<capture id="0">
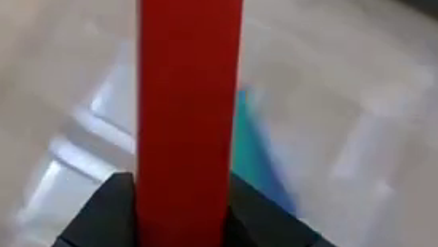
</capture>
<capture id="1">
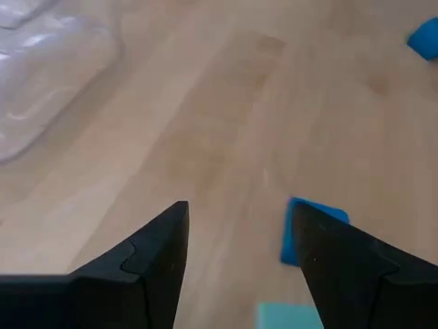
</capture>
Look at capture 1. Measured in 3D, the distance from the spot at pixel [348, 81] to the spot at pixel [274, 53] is 6.6 cm.
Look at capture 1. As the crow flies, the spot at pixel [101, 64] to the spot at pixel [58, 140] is 7.4 cm.
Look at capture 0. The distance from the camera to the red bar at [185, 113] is 7.7 cm.
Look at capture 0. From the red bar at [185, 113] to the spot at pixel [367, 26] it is 22.3 cm.
